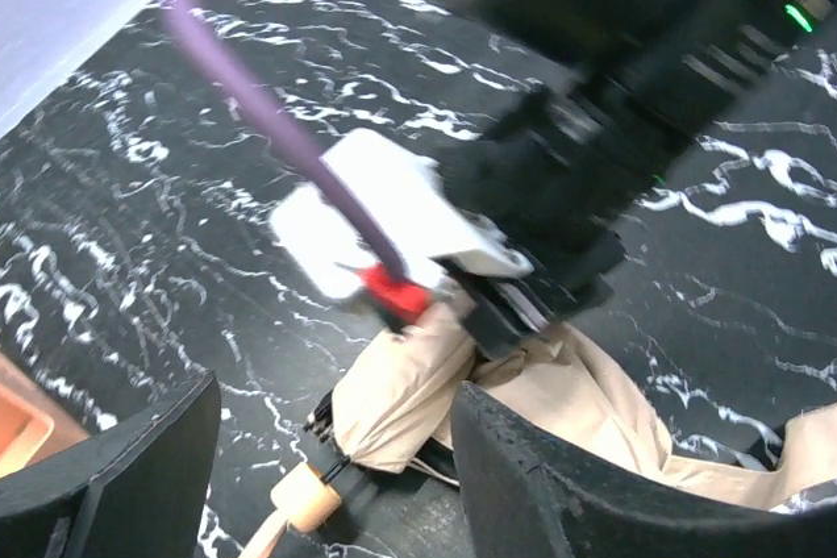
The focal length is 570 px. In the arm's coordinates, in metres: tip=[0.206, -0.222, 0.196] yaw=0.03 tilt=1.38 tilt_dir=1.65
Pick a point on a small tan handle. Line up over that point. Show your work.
Small tan handle: at (305, 499)
Where the gripper would land: (416, 510)
Offset right in the picture: about -0.049 m
Offset up in the picture: about 0.000 m
Picture right, in the arm's axes = (cos(yaw), sin(yaw)) = (cos(0.03), sin(0.03)) = (1.000, 0.030)
Picture up, in the arm's axes = (-sin(yaw), cos(yaw)) = (-0.030, 1.000)
Move = offset right * picture right + offset up * picture up = -0.049 * (1.000, 0.030) + 0.000 * (-0.030, 1.000) = (-0.049, -0.001) m
Goal = tip + move = (0.206, -0.222) + (-0.049, -0.001) = (0.157, -0.223) m
Length of the move = sqrt((-0.049)^2 + (-0.001)^2) = 0.049 m
Lined up before moving (within 0.02 m)? 0.049 >= 0.02, so no
